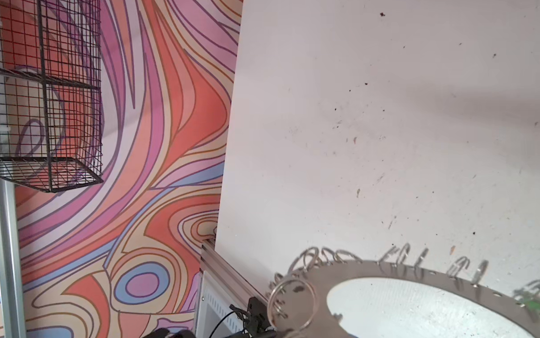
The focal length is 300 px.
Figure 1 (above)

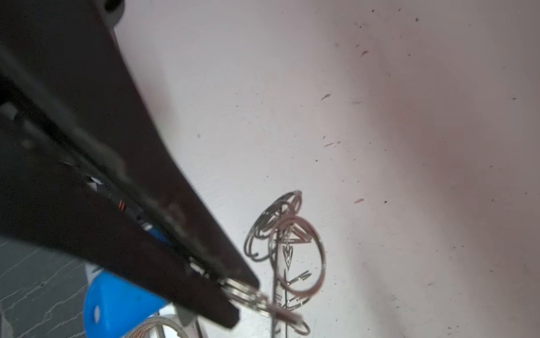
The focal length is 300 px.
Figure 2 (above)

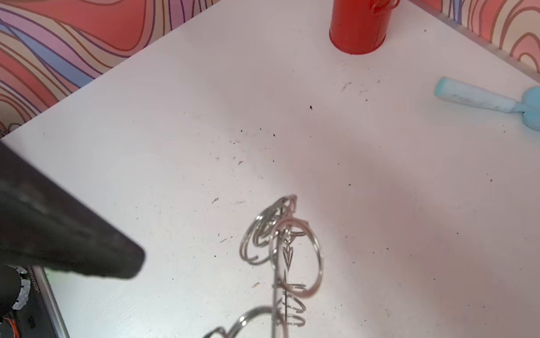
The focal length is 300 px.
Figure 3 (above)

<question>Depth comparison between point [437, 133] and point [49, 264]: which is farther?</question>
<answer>point [437, 133]</answer>
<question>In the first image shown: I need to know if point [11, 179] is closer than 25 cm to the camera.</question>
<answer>nope</answer>
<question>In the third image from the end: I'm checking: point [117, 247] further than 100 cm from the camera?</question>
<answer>nope</answer>
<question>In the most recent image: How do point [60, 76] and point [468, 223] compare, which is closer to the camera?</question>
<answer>point [468, 223]</answer>
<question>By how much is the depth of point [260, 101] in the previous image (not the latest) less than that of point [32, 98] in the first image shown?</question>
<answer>6.2 cm</answer>
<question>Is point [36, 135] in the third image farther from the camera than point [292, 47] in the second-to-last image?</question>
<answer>yep</answer>
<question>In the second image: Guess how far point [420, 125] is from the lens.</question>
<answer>32.8 cm</answer>
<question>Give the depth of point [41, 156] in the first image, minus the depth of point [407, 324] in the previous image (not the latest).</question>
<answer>19.4 cm</answer>
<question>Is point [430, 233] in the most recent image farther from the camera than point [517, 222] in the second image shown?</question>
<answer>yep</answer>
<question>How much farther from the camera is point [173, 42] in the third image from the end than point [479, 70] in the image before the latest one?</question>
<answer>24.8 cm</answer>
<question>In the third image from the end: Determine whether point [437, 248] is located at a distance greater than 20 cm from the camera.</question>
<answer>yep</answer>
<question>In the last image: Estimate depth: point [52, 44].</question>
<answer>51.7 cm</answer>
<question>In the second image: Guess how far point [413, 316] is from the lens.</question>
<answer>27.3 cm</answer>
